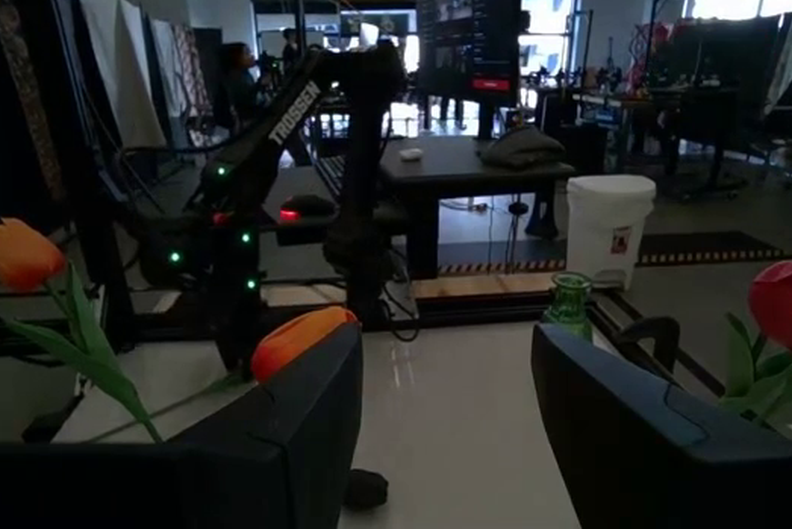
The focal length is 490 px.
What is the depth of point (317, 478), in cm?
7.0
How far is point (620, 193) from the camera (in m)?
2.457
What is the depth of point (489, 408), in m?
0.594
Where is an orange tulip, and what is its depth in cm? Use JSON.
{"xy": [23, 256], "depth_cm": 29.0}
